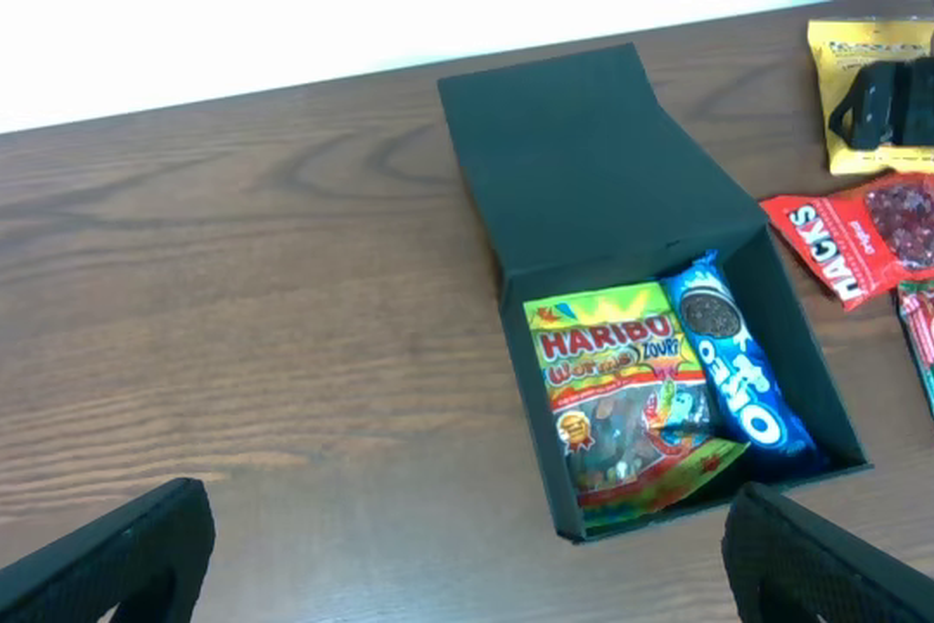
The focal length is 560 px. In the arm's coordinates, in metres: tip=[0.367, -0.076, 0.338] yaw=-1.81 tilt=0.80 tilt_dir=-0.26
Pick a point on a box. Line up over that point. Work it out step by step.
Box: pixel (607, 201)
Spot straight below the gripper: (454, 510)
Offset right in the picture: about 0.116 m
Offset up in the picture: about 0.228 m
Picture right, in the arm's axes = (cos(yaw), sin(yaw)) = (cos(-1.81), sin(-1.81)) = (-0.237, -0.972)
Picture up, in the arm's axes = (-sin(yaw), cos(yaw)) = (0.972, -0.237)
Move = offset right * picture right + offset up * picture up = 0.116 * (-0.237, -0.972) + 0.228 * (0.972, -0.237) = (0.194, -0.167) m
Target = tip + move = (0.367, -0.076) + (0.194, -0.167) = (0.561, -0.243) m
Length of the move = sqrt(0.194^2 + (-0.167)^2) = 0.256 m
Lined up already (within 0.02 m)? 0.256 >= 0.02, so no
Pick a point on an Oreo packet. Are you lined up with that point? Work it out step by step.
Oreo packet: pixel (761, 423)
Spot straight below the gripper: (454, 510)
Offset right in the picture: about 0.221 m
Offset up in the picture: about 0.061 m
Picture right, in the arm's axes = (cos(yaw), sin(yaw)) = (cos(-1.81), sin(-1.81)) = (-0.237, -0.972)
Picture up, in the arm's axes = (-sin(yaw), cos(yaw)) = (0.972, -0.237)
Move = offset right * picture right + offset up * picture up = 0.221 * (-0.237, -0.972) + 0.061 * (0.972, -0.237) = (0.007, -0.229) m
Target = tip + move = (0.367, -0.076) + (0.007, -0.229) = (0.374, -0.305) m
Length of the move = sqrt(0.007^2 + (-0.229)^2) = 0.229 m
Lined up (within 0.02 m)? 0.229 >= 0.02, so no
